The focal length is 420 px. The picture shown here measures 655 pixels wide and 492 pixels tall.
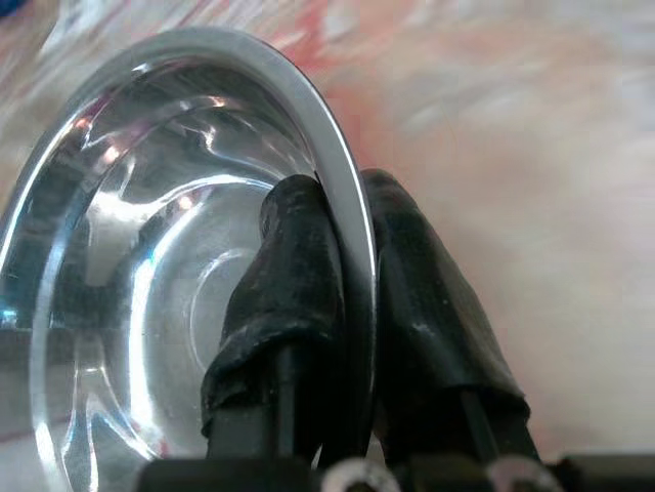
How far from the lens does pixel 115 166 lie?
0.146 m

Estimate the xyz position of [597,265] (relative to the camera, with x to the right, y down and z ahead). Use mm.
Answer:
(71, 7, 105)

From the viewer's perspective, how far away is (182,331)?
14.1 centimetres

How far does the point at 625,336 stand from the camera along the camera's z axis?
0.094 metres

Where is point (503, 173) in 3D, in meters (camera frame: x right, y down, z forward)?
(0.057, -0.021, 0.129)

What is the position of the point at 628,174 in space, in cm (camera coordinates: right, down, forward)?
(8.6, -1.8, 11.3)

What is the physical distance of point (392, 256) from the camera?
2.39 inches

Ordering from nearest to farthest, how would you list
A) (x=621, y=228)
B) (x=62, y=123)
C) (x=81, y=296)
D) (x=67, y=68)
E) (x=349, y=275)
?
(x=349, y=275) < (x=621, y=228) < (x=62, y=123) < (x=81, y=296) < (x=67, y=68)

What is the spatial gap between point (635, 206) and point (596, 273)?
0.022m

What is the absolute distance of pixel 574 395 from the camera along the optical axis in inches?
3.64

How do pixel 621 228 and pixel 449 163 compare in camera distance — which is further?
pixel 449 163

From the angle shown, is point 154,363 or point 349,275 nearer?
point 349,275

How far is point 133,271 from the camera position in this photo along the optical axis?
0.504 ft

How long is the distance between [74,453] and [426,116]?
172 mm

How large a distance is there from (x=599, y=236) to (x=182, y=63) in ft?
0.391

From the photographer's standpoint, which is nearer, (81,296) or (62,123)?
(62,123)

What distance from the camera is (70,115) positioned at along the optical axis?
13.0 centimetres

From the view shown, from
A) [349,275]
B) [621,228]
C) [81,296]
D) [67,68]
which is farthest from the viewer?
[67,68]

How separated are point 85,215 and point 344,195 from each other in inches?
4.90

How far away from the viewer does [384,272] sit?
6.0 centimetres

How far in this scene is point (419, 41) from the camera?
0.180m

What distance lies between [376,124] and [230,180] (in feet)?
0.206

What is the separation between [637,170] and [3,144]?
17.22 inches
